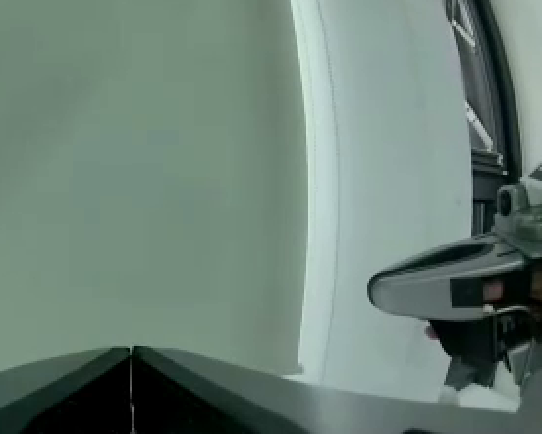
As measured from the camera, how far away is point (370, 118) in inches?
17.90

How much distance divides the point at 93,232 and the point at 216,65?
33.5 centimetres

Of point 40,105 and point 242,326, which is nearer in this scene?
point 40,105

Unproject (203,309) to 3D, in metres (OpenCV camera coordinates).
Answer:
(-0.102, 0.152, 0.471)

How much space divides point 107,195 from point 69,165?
7.3 cm

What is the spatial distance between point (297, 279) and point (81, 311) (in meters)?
0.37

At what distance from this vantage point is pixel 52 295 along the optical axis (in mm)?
356

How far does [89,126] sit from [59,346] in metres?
0.36

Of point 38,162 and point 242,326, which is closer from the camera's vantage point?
point 38,162

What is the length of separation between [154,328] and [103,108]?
0.36m

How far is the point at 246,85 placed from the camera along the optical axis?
480mm

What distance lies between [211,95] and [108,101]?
16.2 cm

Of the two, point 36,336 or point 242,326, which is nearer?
point 36,336

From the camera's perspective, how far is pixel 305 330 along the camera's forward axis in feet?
1.87

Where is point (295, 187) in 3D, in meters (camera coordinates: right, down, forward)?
(0.042, -0.049, 0.532)

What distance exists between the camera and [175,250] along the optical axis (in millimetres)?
442

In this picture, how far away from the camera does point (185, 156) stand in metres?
0.44

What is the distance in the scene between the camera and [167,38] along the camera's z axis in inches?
16.29

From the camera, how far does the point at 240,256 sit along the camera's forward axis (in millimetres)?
493

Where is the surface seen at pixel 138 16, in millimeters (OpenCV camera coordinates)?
(-182, -328, 389)

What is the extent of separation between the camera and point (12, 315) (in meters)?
0.33
